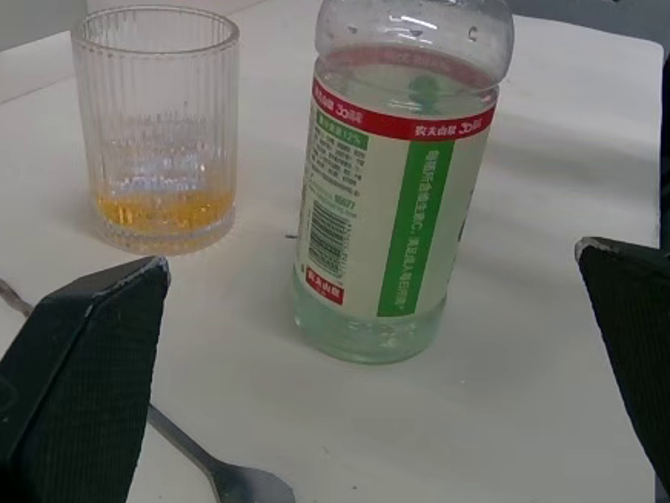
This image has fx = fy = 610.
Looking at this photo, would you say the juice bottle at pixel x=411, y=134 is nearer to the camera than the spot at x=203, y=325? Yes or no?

Yes

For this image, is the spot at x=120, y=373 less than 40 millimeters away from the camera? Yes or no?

No

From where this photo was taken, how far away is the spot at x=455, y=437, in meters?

0.210 meters

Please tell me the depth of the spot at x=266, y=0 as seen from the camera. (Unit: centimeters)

62.6 centimeters

